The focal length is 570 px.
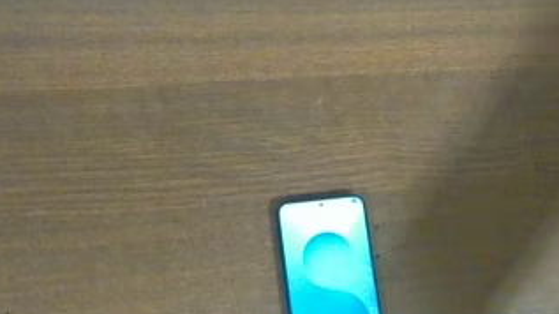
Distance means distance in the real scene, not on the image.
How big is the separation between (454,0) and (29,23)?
38.8 centimetres

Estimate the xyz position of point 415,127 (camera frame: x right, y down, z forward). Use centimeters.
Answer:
(12.4, -2.6, 52.0)

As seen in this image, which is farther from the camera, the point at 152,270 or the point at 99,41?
the point at 99,41

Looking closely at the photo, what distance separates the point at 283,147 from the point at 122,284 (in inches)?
6.79

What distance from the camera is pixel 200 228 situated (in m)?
0.467

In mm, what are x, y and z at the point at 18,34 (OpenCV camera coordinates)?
(-215, -101, 480)

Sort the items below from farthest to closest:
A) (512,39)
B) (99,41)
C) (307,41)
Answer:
(512,39) > (307,41) > (99,41)

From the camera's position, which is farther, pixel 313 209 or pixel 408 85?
pixel 408 85

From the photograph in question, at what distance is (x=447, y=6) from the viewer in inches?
21.85

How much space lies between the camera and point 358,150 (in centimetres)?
50.6

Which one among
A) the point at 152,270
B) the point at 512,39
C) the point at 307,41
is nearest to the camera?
the point at 152,270

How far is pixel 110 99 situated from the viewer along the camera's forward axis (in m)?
0.480

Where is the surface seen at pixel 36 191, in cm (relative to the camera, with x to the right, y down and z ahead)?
(-19.1, 2.7, 45.3)

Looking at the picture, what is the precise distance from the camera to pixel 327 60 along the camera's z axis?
52.1 centimetres

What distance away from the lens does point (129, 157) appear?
1.546 ft

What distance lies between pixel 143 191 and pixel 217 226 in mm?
66

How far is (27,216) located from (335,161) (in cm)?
25.4

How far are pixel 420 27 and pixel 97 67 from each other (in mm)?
296

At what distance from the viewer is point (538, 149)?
536mm

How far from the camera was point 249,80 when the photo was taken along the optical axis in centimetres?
50.4

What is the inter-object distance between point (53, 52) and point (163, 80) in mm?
92

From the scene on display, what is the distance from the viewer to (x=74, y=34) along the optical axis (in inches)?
19.20

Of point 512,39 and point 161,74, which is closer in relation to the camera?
point 161,74
